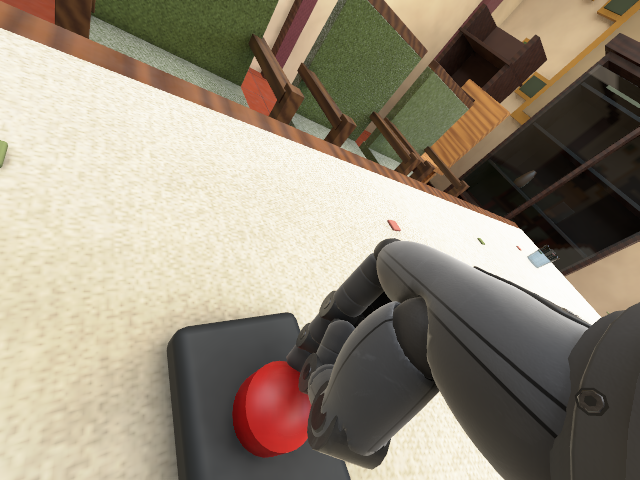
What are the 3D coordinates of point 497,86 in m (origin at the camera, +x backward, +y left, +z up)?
(-2.434, -1.607, 1.389)

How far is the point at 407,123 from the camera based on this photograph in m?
1.69

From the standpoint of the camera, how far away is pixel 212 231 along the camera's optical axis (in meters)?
0.24

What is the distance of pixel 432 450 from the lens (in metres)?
0.24

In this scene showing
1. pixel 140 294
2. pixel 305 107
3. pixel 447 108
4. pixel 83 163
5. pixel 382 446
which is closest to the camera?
pixel 382 446

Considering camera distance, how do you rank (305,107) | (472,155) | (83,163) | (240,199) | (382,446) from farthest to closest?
(472,155) → (305,107) → (240,199) → (83,163) → (382,446)

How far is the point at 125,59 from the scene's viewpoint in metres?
0.34

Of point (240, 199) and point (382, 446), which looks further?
point (240, 199)

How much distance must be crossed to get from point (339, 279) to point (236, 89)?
3.598ft

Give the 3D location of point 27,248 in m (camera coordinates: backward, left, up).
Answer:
(-0.157, 0.171, -0.005)

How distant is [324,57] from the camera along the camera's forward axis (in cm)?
117.1

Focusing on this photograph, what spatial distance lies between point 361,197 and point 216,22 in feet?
3.04

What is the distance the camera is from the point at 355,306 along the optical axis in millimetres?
143

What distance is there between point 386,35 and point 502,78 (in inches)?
72.63

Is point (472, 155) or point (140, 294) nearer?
point (140, 294)

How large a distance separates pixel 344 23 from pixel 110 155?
3.977 feet

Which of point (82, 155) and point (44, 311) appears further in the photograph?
point (82, 155)

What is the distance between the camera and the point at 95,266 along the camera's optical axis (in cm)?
17.2

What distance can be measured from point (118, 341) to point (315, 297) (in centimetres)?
16.0

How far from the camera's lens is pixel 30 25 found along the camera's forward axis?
0.913ft

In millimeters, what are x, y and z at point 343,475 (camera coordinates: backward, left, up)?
(-160, -14, -140)

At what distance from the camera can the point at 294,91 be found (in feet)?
2.63

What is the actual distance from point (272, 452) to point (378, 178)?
0.56 metres
